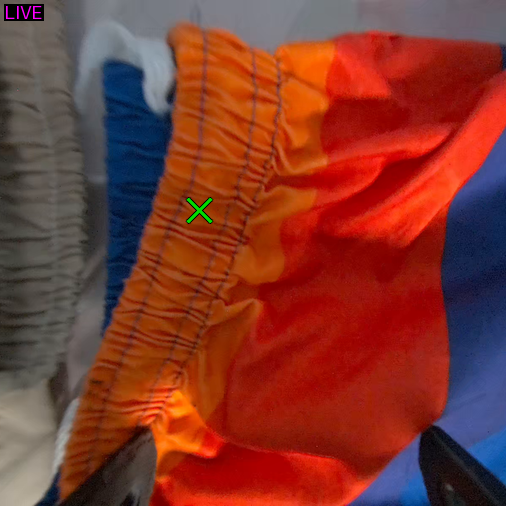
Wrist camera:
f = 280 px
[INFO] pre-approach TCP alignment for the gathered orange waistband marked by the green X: left 2.6 cm / up 6.5 cm
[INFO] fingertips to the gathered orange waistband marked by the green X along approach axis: 2.4 cm
